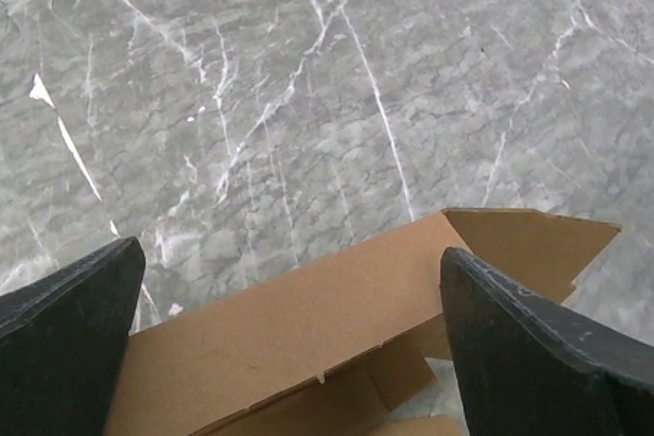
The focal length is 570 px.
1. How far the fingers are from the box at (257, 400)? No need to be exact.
Approximately 0.04 meters
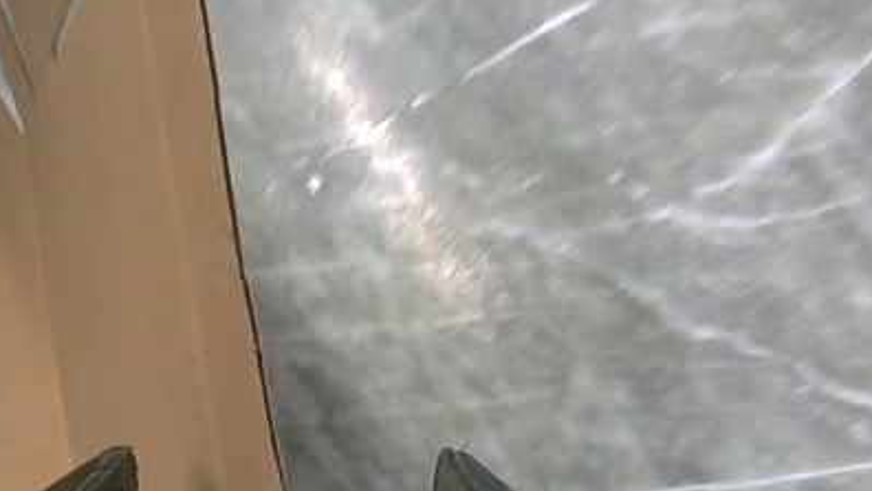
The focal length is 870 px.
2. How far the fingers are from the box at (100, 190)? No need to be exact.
Approximately 0.09 meters
